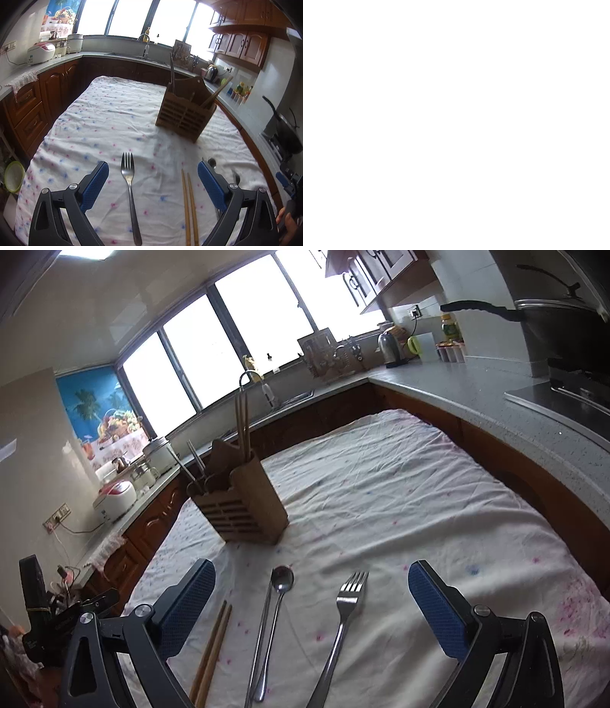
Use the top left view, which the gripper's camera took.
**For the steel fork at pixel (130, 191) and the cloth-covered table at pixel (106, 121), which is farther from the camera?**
the cloth-covered table

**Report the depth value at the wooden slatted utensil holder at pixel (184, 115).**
32.3 cm

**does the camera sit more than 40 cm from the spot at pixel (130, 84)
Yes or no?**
yes

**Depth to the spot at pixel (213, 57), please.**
164.1 cm

